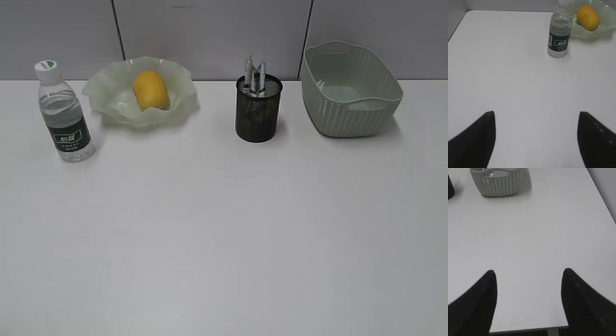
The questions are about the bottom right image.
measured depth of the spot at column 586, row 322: 0.08m
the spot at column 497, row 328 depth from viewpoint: 0.32m
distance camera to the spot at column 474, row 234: 0.44m
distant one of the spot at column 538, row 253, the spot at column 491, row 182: the spot at column 491, row 182
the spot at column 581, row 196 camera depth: 0.53m
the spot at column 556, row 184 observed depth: 0.56m
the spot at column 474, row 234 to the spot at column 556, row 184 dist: 0.31m
